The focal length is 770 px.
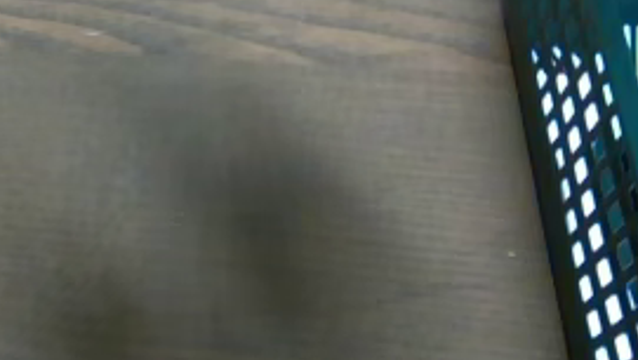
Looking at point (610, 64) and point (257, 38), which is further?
point (257, 38)

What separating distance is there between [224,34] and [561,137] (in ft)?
0.462

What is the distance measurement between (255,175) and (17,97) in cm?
10.6

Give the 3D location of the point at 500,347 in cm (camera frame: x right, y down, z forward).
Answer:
(6.2, 5.9, 29.0)

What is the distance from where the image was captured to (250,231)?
0.967 ft

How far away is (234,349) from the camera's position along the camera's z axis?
27.2cm

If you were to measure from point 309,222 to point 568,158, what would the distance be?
3.66 inches

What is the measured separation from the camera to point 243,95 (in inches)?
12.69

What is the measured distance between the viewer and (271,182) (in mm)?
306

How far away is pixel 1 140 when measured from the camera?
296 mm

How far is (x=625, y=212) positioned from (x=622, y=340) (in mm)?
39

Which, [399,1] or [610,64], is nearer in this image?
[610,64]

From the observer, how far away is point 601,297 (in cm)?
26.6

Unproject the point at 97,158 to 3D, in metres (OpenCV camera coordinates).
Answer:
(-0.089, -0.009, 0.298)

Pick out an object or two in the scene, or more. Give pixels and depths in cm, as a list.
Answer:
- black container (575, 203): 28.6 cm

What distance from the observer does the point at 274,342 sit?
0.907 ft

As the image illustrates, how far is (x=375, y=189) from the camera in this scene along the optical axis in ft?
1.022
